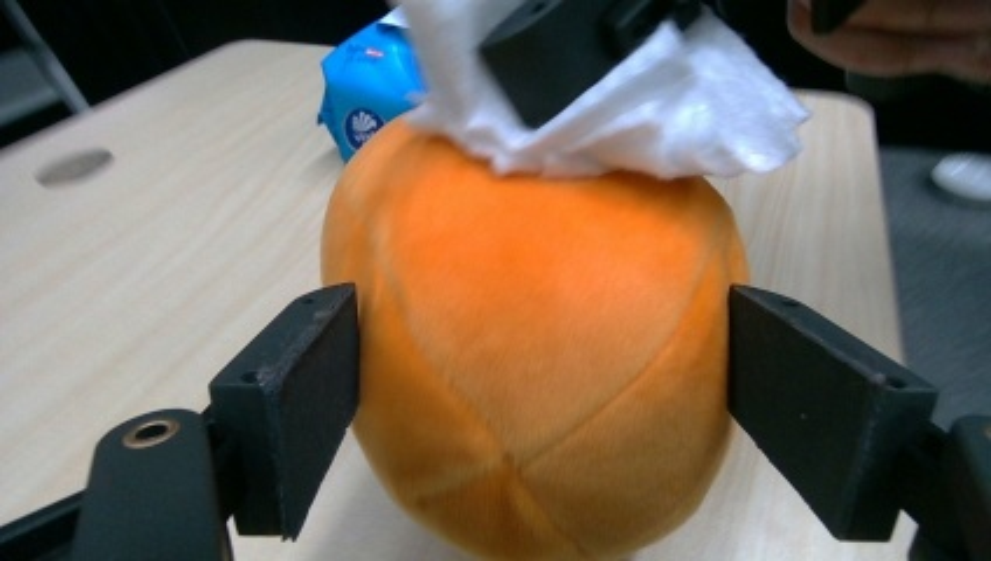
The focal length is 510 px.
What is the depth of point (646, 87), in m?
0.088
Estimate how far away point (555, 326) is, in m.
0.079
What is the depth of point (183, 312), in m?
0.251
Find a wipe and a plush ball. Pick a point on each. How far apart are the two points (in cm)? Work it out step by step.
Wipe: at (690, 111), depth ≈ 8.9 cm
Plush ball: at (541, 421), depth ≈ 7.7 cm
Gap in the image plane ≈ 5.8 cm
Depth gap = 8.9 − 7.7 = 1.2 cm
Straight-line distance = √(gap in the image plane² + depth gap²) = √(5.8² + 1.2²) = 5.9 cm
